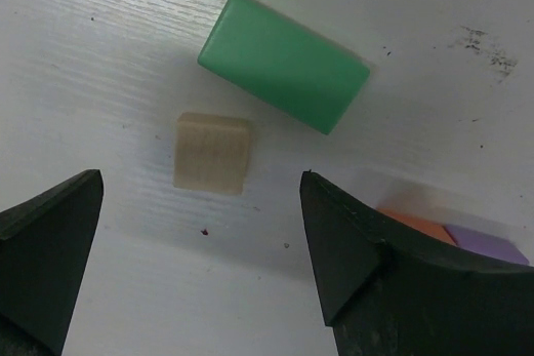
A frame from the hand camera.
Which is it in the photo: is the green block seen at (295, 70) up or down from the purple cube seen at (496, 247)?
Up.
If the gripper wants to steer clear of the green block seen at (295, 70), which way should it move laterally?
Left.
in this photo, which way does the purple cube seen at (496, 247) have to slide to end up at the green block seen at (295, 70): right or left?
Left.
